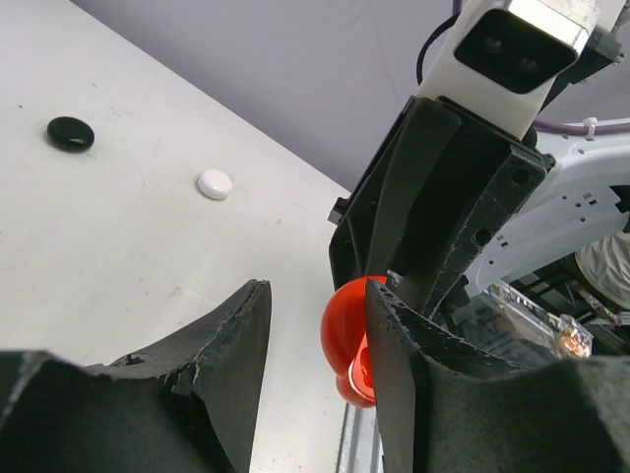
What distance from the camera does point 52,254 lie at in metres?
0.374

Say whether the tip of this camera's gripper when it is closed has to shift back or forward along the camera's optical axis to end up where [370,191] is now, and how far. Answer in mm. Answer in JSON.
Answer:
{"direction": "forward", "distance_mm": 61}

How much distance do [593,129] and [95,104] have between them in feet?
1.943

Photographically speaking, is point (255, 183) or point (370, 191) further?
point (255, 183)

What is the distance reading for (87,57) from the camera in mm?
583

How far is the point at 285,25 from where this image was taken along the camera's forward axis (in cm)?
64.8

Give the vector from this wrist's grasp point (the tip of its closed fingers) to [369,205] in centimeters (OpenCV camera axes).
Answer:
(3.0, -3.7, 6.5)

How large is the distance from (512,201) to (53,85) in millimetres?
584

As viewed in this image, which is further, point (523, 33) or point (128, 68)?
point (128, 68)

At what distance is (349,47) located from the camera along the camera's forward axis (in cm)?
64.9

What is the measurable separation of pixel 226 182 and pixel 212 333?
49.0cm

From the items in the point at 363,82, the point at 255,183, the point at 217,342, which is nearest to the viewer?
the point at 217,342

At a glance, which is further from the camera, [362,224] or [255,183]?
[255,183]

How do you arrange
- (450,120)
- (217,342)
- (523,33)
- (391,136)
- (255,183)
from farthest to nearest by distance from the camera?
(255,183), (391,136), (450,120), (523,33), (217,342)

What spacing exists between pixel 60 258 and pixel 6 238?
0.157 feet

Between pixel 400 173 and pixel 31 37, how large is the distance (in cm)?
62.7

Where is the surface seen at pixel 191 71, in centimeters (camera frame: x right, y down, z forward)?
(-23.4, -31.8, 72.2)

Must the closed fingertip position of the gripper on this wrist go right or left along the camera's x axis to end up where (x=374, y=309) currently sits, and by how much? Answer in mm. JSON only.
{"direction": "right", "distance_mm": 20}

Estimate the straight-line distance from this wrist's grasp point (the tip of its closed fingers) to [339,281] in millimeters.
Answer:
67

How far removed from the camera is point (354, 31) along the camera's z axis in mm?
633

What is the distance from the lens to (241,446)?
0.349 ft

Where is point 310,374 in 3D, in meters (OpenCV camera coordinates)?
(-0.006, 0.158, 0.453)

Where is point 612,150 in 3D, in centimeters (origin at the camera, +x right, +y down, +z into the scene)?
(25.8, -7.8, 33.0)

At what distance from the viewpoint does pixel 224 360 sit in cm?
8.7

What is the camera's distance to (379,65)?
0.657 meters

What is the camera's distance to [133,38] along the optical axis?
70.7 cm

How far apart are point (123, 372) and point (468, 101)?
0.187m
